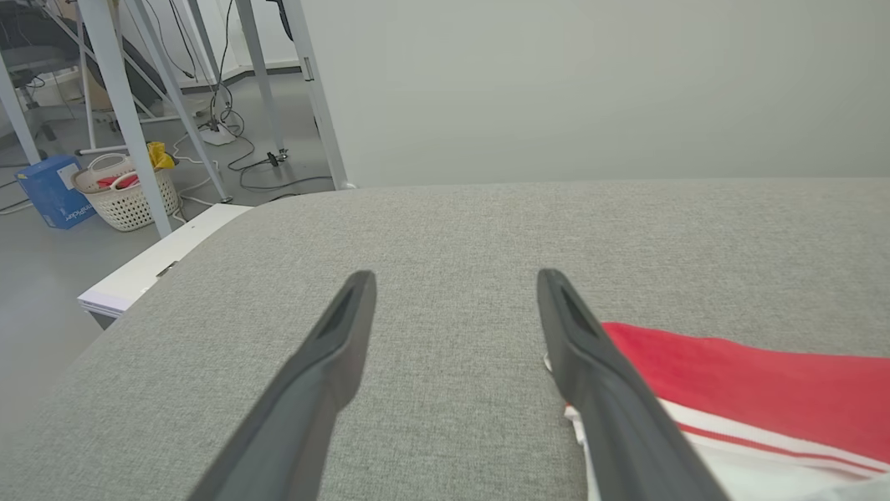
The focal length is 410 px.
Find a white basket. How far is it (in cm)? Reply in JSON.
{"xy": [122, 207], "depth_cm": 123.0}
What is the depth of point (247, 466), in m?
0.058
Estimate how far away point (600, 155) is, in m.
0.618
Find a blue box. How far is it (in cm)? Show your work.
Location: (62, 205)
Endpoints: (43, 161), (72, 225)
Apparent size = √((72 − 43)² + (225 − 161)²) = 70 px
Physical size ≈ 22.8 cm
Distance = focal length × physical size / apparent size = 410 × 22.8 / 70 = 133.5 cm
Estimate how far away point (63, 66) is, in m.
2.001
